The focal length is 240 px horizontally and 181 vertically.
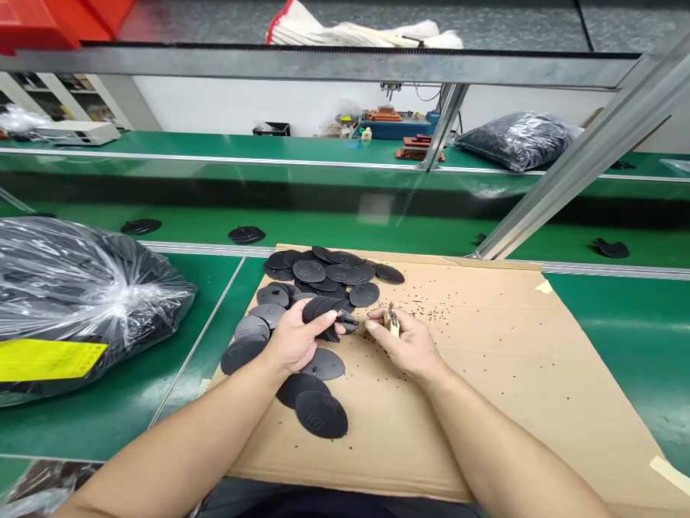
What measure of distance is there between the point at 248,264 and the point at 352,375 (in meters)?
0.336

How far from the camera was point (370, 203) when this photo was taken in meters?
1.575

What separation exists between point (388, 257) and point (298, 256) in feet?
0.629

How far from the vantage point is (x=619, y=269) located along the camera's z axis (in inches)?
17.06

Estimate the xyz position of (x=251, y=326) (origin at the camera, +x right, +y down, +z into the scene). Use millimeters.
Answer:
(-146, 138, 361)

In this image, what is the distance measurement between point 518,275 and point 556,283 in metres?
0.066

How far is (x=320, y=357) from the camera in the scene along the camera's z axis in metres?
0.347

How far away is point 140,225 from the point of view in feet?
1.872

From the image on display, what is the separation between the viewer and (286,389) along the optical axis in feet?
0.998

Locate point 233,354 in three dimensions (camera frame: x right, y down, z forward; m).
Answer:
(-0.160, 0.182, 0.331)

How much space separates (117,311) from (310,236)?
0.841m

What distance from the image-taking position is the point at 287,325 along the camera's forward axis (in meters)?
0.292

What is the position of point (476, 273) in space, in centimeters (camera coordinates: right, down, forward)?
(26.7, 3.8, 49.4)

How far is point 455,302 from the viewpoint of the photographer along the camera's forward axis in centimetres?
44.1

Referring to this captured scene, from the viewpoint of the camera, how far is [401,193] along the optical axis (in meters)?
1.534

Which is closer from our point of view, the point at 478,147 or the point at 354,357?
the point at 354,357

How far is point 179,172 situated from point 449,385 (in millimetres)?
1107

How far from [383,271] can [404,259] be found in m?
0.078

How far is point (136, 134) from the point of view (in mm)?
2091
